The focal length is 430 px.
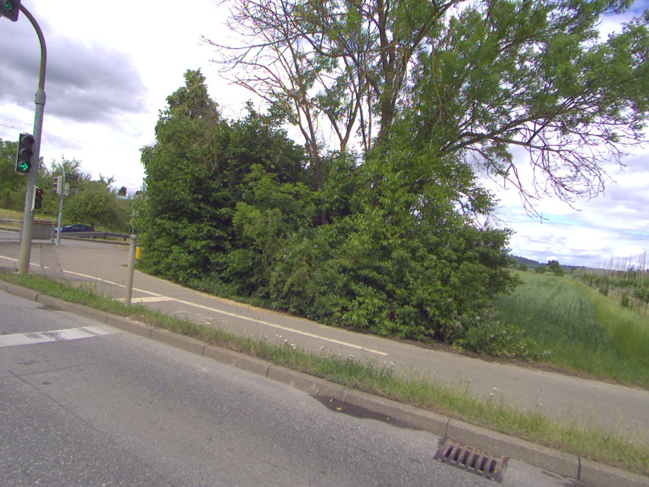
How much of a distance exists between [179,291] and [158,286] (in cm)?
71

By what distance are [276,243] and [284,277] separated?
1.22 meters

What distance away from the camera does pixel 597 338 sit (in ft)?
45.2

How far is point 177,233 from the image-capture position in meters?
13.5

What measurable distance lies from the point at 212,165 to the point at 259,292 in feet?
15.1

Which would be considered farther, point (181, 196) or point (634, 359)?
point (181, 196)

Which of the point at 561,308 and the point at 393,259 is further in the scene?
the point at 561,308

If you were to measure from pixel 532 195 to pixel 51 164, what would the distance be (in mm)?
51727

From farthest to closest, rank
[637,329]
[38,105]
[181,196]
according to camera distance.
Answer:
[637,329] > [181,196] > [38,105]

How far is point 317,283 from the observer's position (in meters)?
10.7

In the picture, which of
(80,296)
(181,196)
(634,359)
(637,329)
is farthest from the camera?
(637,329)

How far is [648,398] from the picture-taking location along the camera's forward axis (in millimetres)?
8299

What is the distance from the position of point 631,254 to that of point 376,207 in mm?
24017

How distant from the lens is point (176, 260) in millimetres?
13461

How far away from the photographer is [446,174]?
13079 mm

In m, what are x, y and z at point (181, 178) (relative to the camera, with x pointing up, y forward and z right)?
(2.00, 13.32, -4.57)

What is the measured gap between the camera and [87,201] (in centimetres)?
4323

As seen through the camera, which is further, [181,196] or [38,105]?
[181,196]

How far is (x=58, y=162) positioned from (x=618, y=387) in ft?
179

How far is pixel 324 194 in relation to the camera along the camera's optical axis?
1193cm

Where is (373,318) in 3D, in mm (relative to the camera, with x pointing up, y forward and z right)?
(-1807, 10758, 1197)

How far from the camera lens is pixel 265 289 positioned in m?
11.6

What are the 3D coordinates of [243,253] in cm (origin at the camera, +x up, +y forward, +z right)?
(-28, 1153, -223)
